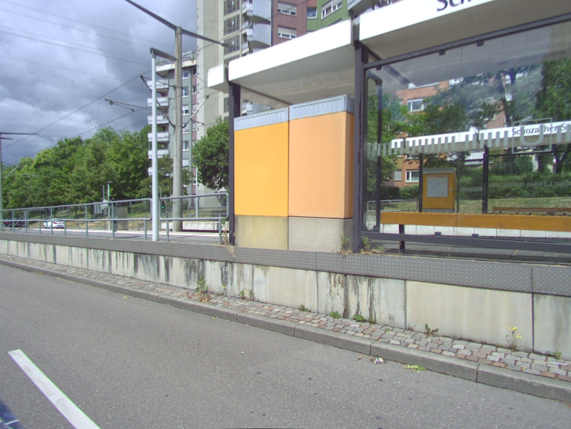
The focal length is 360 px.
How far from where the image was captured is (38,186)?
58.5 metres

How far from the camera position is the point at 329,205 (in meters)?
4.79

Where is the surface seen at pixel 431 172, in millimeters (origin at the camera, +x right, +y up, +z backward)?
(1689, 473, -4211)

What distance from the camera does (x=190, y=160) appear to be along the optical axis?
5543cm

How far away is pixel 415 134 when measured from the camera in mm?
4228

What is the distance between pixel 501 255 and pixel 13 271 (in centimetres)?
1160

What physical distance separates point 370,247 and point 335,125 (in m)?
1.58

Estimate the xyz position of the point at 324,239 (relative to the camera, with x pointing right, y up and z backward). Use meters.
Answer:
(0.52, -0.32, -4.82)

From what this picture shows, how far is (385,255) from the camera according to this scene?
4.31 metres

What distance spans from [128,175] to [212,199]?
16544 mm

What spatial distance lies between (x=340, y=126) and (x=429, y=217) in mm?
1544

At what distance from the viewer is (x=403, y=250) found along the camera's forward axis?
177 inches

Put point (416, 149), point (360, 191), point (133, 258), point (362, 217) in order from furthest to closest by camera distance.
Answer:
point (133, 258)
point (360, 191)
point (362, 217)
point (416, 149)

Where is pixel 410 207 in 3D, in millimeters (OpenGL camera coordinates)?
(1556, 78, -4516)

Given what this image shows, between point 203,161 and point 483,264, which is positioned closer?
point 483,264

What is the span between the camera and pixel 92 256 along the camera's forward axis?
898 centimetres

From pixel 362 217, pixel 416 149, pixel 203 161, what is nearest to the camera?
pixel 416 149

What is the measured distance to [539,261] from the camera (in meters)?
3.46

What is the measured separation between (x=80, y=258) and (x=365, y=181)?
8280 mm

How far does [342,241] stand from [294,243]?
788 mm

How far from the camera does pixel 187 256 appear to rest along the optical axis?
6614mm

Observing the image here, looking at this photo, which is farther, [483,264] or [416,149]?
[416,149]

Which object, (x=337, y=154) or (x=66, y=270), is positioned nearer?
(x=337, y=154)
